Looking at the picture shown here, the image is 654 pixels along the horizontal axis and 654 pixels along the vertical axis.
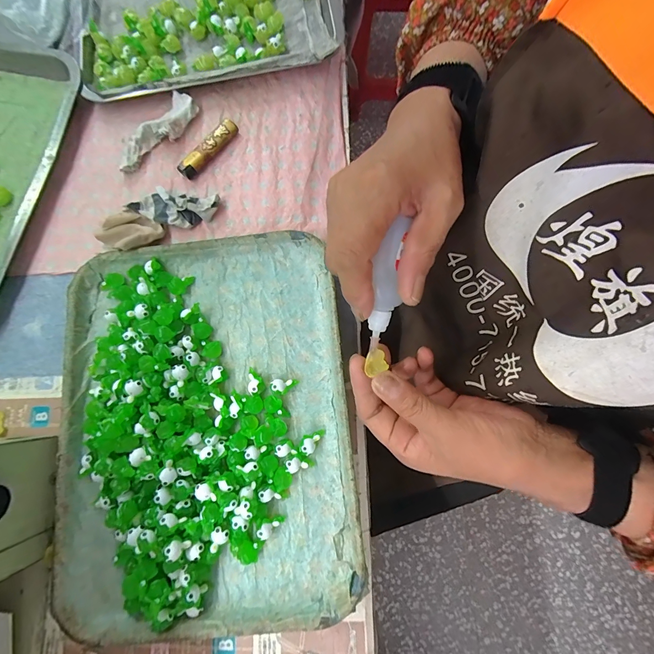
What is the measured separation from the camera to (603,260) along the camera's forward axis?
192 mm

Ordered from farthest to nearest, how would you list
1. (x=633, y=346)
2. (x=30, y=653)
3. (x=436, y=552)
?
(x=436, y=552)
(x=30, y=653)
(x=633, y=346)

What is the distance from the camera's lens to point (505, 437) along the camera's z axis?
21.8 cm

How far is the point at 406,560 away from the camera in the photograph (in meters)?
0.958

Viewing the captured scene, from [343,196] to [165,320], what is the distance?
0.214 meters

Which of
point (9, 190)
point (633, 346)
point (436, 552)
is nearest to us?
point (633, 346)

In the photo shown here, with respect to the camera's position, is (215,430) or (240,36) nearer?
(215,430)

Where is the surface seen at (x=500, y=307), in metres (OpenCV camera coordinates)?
(0.144, -0.016, 0.275)

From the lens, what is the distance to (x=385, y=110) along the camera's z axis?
1.205 meters

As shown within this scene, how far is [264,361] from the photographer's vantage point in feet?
1.065

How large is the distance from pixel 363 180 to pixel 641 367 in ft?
0.565

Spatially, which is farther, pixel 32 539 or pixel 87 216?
pixel 87 216

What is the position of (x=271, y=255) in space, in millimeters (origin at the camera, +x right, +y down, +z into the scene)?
(-57, -73, 342)

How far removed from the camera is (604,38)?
15.8cm

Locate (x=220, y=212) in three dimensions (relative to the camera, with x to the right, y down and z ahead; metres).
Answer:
(-0.116, -0.124, 0.362)

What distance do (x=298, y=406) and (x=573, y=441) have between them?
0.215 metres

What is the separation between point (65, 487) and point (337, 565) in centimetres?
24.9

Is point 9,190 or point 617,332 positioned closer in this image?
point 617,332

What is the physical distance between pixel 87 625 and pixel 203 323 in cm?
26.8

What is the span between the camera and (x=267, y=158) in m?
0.375

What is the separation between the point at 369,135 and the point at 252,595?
49.98 inches

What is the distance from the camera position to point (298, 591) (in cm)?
28.4

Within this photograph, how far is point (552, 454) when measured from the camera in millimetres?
221
